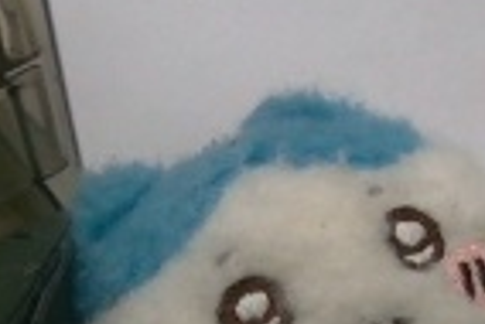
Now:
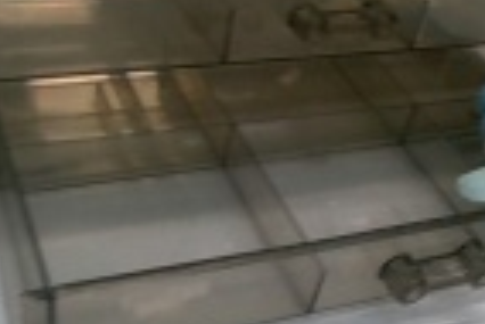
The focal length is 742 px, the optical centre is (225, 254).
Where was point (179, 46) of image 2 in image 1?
out of view
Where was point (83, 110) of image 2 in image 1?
out of view
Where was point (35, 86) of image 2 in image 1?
out of view
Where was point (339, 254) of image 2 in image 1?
out of view
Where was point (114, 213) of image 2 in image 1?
out of view
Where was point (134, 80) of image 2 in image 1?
out of view
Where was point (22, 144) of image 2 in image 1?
out of view
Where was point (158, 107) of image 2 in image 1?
out of view
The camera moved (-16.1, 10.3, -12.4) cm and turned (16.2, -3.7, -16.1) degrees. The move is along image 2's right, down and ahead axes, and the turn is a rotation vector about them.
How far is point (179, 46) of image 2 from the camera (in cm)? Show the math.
In image 1: out of view, so can't triangulate
Depth by eye: about 22.3 cm
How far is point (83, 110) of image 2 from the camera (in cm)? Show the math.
In image 1: out of view, so can't triangulate
Depth by eye: about 22.8 cm
